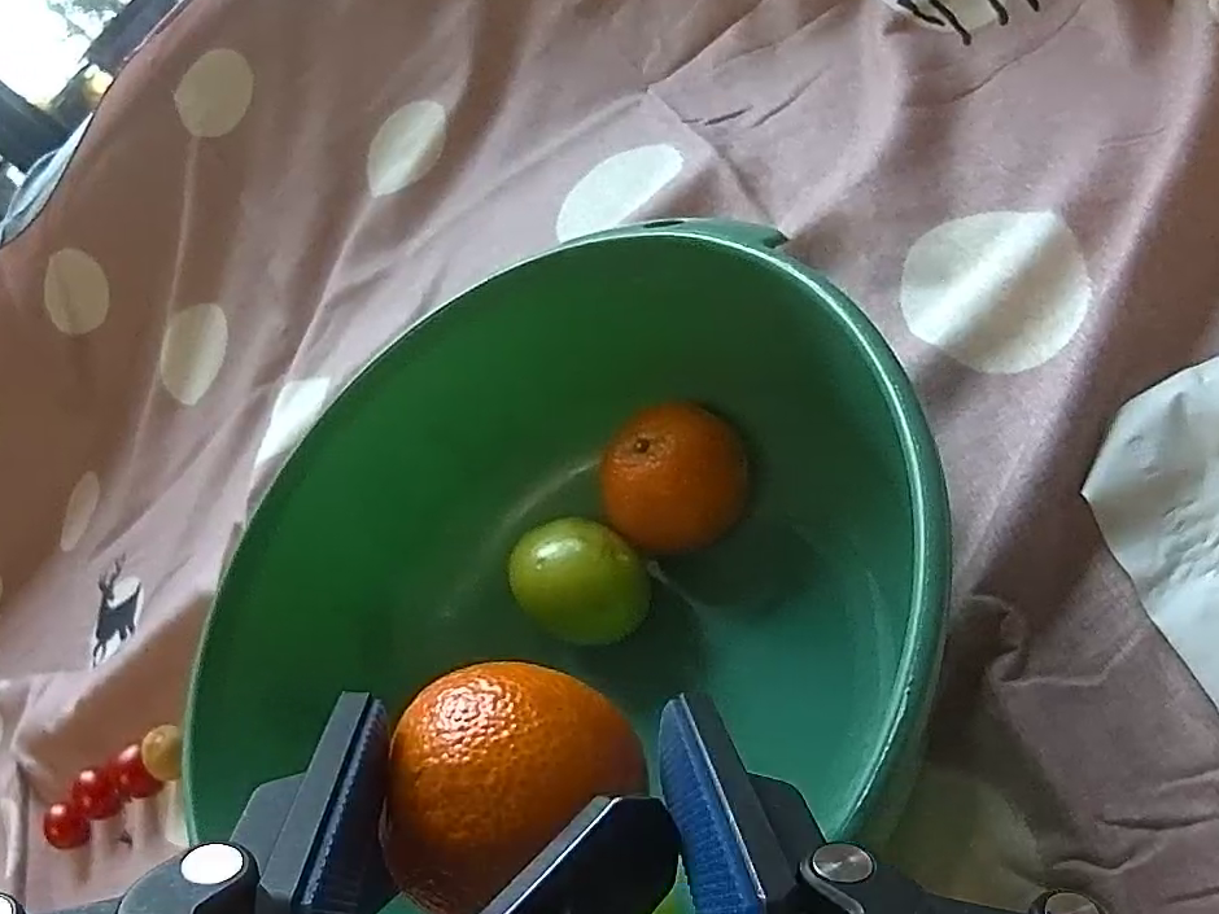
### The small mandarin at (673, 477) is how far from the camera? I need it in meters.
0.213 m.

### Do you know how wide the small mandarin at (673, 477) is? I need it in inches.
1.6 in.

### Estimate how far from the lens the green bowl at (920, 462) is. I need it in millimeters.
120 mm.

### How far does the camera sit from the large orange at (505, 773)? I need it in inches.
4.2 in.

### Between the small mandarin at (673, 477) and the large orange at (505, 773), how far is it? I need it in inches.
4.8 in.

